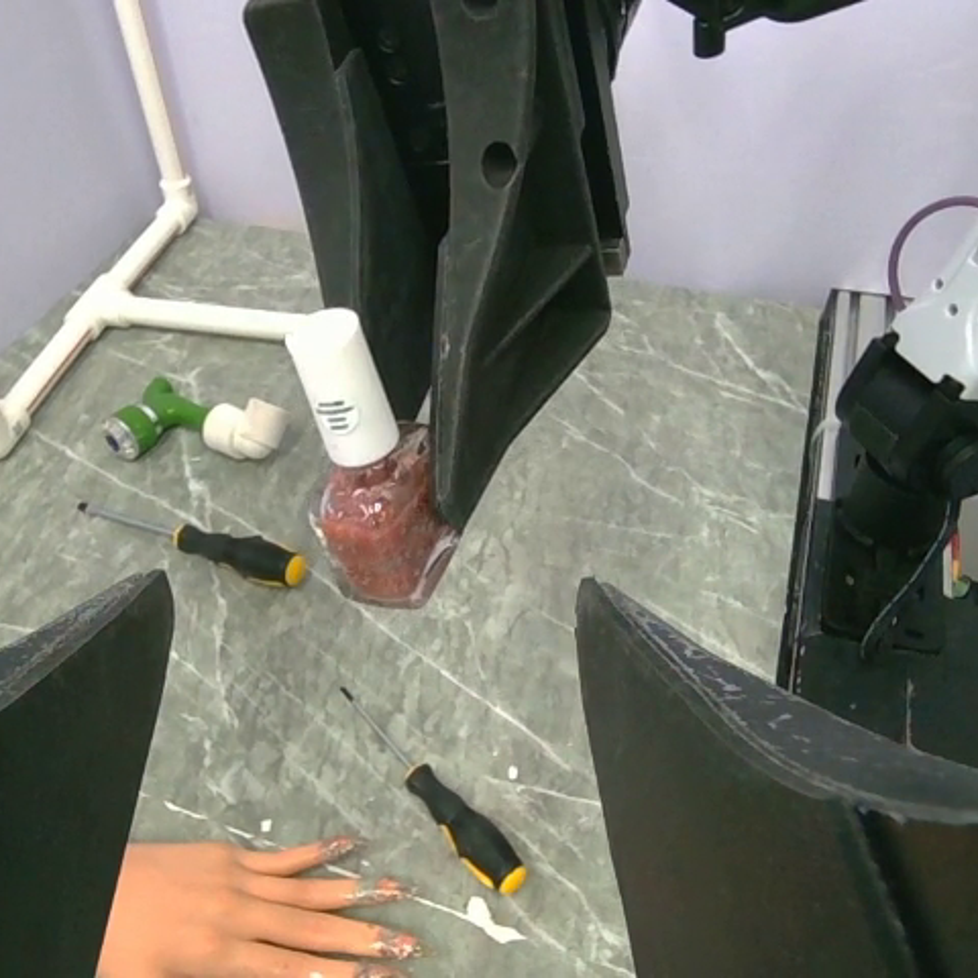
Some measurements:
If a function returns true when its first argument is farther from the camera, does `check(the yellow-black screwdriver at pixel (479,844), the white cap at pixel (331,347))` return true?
yes
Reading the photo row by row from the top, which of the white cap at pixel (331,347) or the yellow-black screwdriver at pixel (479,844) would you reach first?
the white cap
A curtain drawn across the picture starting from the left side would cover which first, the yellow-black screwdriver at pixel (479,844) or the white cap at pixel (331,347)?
the white cap
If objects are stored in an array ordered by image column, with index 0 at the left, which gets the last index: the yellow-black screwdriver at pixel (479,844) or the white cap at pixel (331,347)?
the yellow-black screwdriver
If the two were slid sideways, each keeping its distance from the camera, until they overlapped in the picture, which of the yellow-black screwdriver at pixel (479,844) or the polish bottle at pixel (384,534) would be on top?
the polish bottle
